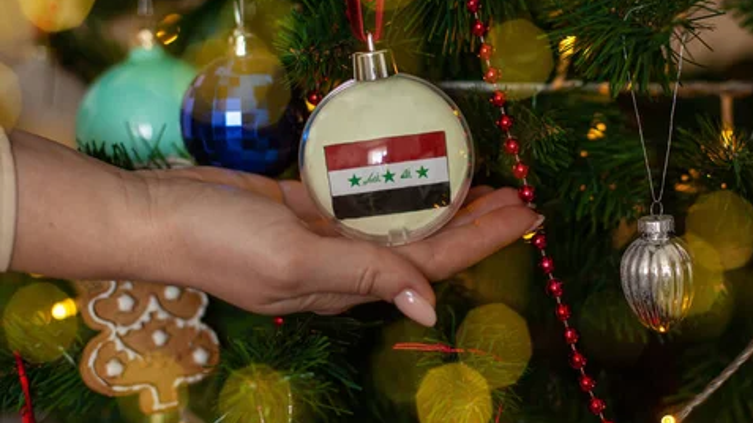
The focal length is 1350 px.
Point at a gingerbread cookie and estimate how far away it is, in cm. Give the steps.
Position in the image: (146, 341)
Edges: (81, 310), (210, 370)
Size in the image = sqrt((210 - 81)^2 + (370 - 310)^2) = 142 px
True size: about 7.1 cm
Depth = focal length * true size / size in the image = 1350 * 7.1 / 142 = 67.5 cm
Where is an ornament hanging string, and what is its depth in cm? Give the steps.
Position in the image: (651, 183)
Edges: (652, 215), (681, 38)
Size in the image = sqrt((681 - 652)^2 + (215 - 38)^2) = 179 px
True size: about 8.9 cm
Depth = focal length * true size / size in the image = 1350 * 8.9 / 179 = 67.1 cm
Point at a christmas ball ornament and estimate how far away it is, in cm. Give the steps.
Position in the image: (387, 153)
Edges: (359, 54), (411, 240)
Size in the image = sqrt((411 - 359)^2 + (240 - 54)^2) = 193 px
True size: about 8.7 cm
Depth = focal length * true size / size in the image = 1350 * 8.7 / 193 = 60.9 cm
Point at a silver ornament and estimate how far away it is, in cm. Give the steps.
Position in the image: (659, 275)
Edges: (654, 217), (662, 332)
Size in the image = sqrt((662 - 654)^2 + (332 - 217)^2) = 115 px
True size: about 5.2 cm
Depth = focal length * true size / size in the image = 1350 * 5.2 / 115 = 61.0 cm
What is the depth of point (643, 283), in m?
0.607
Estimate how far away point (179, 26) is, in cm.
80.8
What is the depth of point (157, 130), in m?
0.742
